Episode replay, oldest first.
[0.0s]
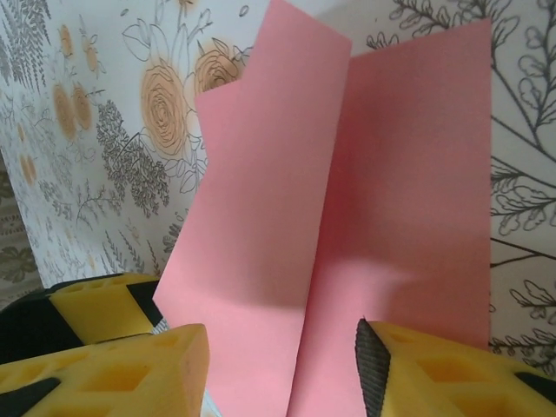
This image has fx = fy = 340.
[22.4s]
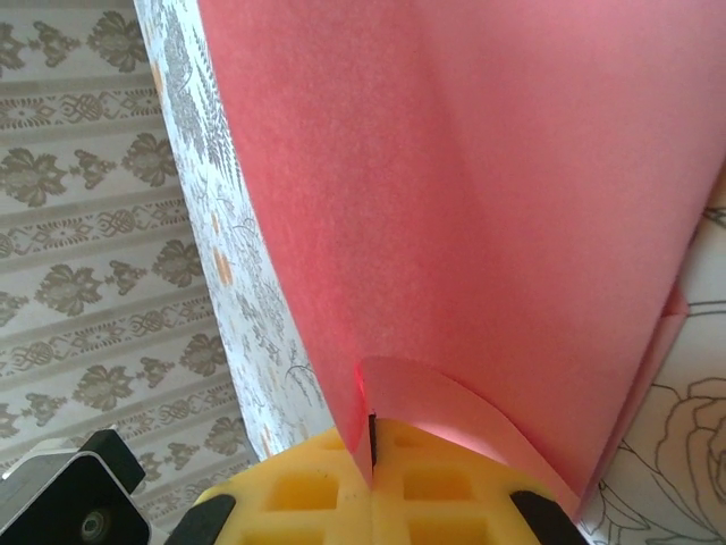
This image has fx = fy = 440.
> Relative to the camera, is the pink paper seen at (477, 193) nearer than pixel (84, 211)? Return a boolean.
True
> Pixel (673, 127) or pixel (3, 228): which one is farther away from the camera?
Pixel (3, 228)
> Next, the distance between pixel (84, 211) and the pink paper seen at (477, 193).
606 mm
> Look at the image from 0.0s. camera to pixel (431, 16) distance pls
69 mm
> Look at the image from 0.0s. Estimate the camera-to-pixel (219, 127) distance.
125 mm
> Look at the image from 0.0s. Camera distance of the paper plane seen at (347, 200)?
95 mm
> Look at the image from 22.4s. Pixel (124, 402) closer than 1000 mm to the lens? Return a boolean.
True
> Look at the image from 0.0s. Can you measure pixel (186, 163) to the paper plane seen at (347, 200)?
83 mm
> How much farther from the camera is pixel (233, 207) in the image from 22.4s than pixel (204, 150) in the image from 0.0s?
144 mm
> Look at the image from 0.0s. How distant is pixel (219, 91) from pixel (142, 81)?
59 mm
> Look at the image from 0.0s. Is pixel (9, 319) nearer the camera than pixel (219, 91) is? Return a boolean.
False
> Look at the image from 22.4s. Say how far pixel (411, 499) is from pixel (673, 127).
57 mm
